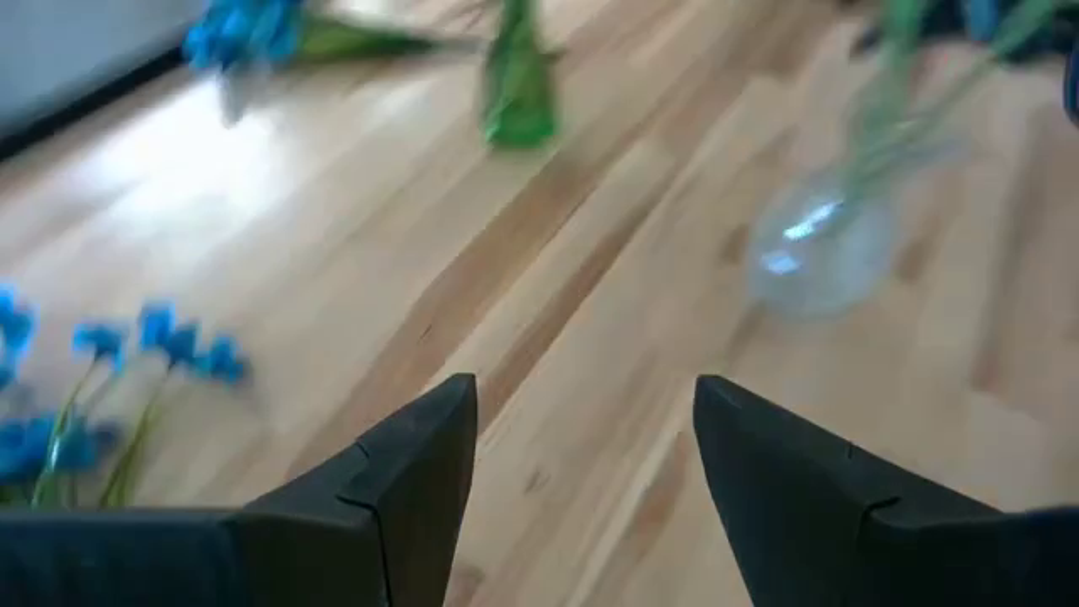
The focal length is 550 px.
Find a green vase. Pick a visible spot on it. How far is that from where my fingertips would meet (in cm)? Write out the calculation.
Where the fingertips would meet: pixel (594, 405), depth ≈ 11.0 cm
Green vase: pixel (518, 81), depth ≈ 39.8 cm
Ahead = object depth - fingertip depth = 39.8 - 11.0 = 28.8 cm
Right of the fingertips ≈ -2.8 cm
Down from the fingertips ≈ -18.5 cm
Straight-line distance = sqrt(ahead^2 + right^2 + down^2) = sqrt(28.8^2 + (-2.8)^2 + (-18.5)^2) = 34.3 cm
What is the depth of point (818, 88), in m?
0.488
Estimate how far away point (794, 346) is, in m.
0.340
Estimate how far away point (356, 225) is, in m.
0.382
